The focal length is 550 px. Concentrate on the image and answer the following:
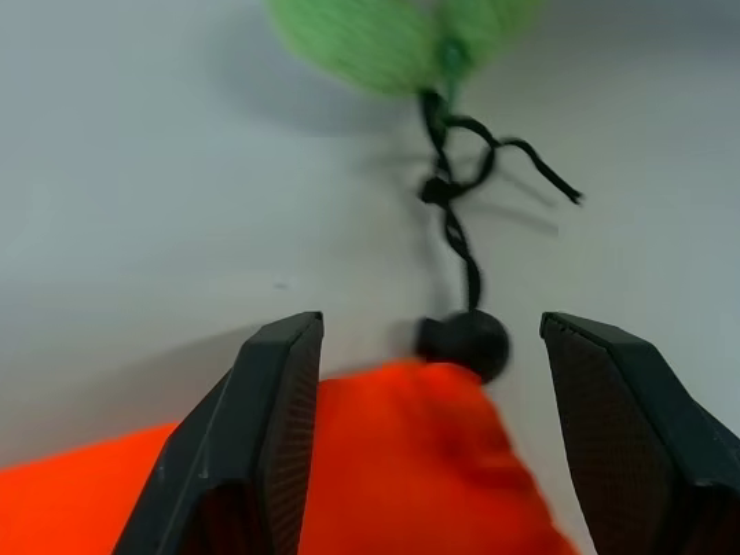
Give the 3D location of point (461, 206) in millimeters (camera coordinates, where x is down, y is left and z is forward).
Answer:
(-18, -23, 137)

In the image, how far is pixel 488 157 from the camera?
0.474ft

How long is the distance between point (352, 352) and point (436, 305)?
0.023 meters

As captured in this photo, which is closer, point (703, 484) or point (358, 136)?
point (703, 484)

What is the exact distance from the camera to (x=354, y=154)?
5.59 inches

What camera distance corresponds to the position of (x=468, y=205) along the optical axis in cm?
13.8

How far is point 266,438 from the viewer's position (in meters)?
0.064

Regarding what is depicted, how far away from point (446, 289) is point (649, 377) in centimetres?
6.0

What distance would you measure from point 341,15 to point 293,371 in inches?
3.03

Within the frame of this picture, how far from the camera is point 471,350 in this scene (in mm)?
107

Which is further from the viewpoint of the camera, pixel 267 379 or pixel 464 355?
pixel 464 355

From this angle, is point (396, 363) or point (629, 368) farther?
point (396, 363)

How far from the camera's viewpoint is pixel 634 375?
0.071m

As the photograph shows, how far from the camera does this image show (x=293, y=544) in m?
0.072

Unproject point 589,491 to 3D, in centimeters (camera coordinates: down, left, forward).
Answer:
(3.2, -3.3, 7.9)

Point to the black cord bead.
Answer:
(461,342)

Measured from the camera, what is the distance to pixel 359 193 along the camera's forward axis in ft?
0.449

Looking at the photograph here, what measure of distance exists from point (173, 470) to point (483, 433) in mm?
59
